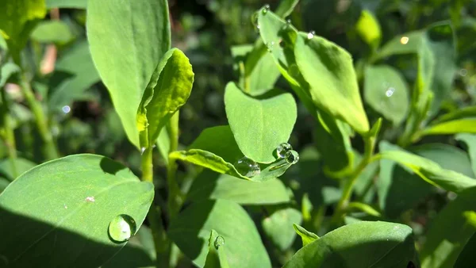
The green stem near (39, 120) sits 15.7 centimetres from the camera.
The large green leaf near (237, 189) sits 12.8 centimetres from the camera.
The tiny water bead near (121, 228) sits 10.4 centimetres from the camera.
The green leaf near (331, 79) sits 12.2 centimetres from the camera.
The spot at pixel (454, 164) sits 14.3 centimetres from the camera.
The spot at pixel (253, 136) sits 10.6 centimetres from the camera.
